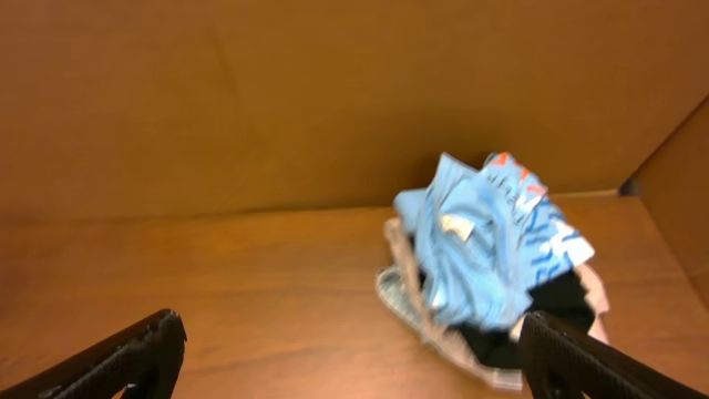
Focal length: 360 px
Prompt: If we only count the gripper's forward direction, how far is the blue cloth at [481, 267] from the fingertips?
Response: Roughly 26.6 cm

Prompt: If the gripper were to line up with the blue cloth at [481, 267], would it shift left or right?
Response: Right

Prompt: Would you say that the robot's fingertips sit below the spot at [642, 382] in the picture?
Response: No

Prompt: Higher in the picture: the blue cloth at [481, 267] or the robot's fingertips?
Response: The blue cloth at [481, 267]

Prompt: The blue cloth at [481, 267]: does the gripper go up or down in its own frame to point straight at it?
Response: Down

